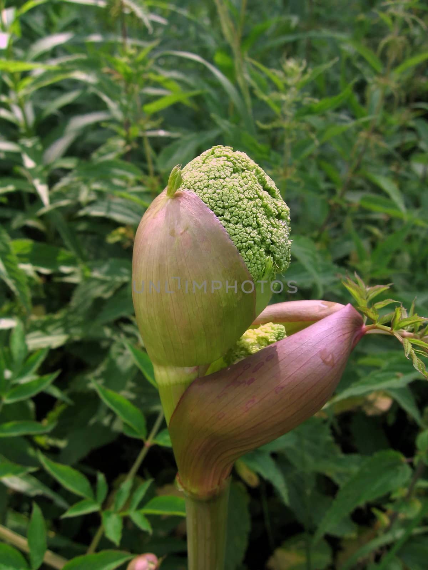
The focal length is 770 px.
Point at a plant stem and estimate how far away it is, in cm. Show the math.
Position in the image: (131, 474)
Opposite edges: (88, 553), (162, 410)
Size in pixels = √((162 − 88)² + (553 − 410)²) = 161 px
Actual size ≈ 8.8 cm
Depth = focal length × actual size / size in pixels = 770 × 8.8 / 161 = 42.1 cm
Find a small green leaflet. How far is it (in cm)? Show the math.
Position in the image: (366, 487)
Opposite edges: (314, 537), (403, 457)
Size in pixels = √((403 − 314)² + (537 − 457)²) = 120 px
Actual size ≈ 6.8 cm
Depth = focal length × actual size / size in pixels = 770 × 6.8 / 120 = 43.6 cm
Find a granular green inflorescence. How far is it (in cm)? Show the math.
Position in the image: (244, 207)
Opposite edges: (206, 150), (285, 269)
Size in pixels = √((285 − 206)² + (269 − 150)²) = 143 px
Actual size ≈ 5.1 cm
Depth = focal length × actual size / size in pixels = 770 × 5.1 / 143 = 27.5 cm
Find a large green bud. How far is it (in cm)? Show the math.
Position in the image: (208, 258)
Opposite edges: (170, 365), (244, 153)
Size in pixels = √((244 − 170)² + (365 − 153)²) = 225 px
Actual size ≈ 7.9 cm
Depth = focal length × actual size / size in pixels = 770 × 7.9 / 225 = 27.0 cm
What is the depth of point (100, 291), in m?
0.550
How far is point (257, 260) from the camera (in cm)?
27.0
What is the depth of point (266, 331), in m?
0.297
